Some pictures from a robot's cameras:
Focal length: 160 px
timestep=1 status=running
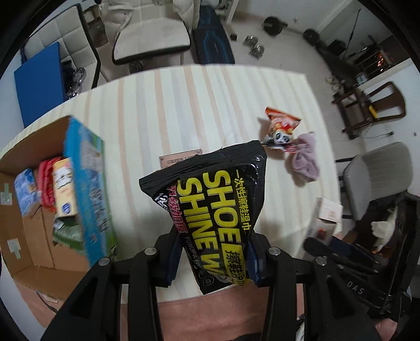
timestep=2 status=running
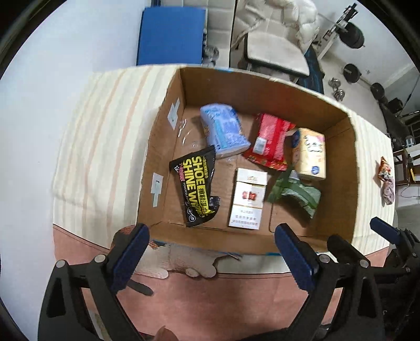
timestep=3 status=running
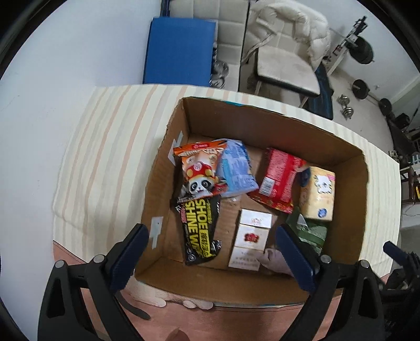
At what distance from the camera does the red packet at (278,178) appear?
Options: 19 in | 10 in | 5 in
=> 10 in
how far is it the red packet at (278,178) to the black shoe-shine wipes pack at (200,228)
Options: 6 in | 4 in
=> 6 in
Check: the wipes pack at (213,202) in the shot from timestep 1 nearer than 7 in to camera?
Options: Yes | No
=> Yes
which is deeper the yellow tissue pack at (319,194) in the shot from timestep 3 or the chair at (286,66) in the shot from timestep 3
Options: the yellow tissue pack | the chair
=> the chair
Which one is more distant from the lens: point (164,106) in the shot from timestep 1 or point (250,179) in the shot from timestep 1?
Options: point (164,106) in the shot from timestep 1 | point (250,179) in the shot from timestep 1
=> point (164,106) in the shot from timestep 1
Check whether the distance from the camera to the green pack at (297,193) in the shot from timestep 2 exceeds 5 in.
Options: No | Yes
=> Yes
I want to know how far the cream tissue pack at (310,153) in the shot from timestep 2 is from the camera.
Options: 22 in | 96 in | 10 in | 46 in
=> 10 in
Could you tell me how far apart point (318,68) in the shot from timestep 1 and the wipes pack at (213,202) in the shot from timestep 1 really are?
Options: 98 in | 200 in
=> 98 in
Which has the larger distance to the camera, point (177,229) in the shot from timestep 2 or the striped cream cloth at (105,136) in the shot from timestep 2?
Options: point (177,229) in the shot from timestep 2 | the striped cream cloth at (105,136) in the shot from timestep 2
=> the striped cream cloth at (105,136) in the shot from timestep 2
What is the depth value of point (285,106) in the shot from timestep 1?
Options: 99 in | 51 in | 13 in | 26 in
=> 13 in
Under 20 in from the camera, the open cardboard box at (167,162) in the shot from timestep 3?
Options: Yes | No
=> Yes
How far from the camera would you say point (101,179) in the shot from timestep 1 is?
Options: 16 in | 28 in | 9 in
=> 9 in
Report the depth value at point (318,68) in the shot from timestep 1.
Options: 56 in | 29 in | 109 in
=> 56 in
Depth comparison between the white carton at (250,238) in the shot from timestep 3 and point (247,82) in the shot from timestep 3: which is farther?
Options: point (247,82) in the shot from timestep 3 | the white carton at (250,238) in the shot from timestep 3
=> point (247,82) in the shot from timestep 3
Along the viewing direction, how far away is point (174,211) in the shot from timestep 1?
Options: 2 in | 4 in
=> 4 in
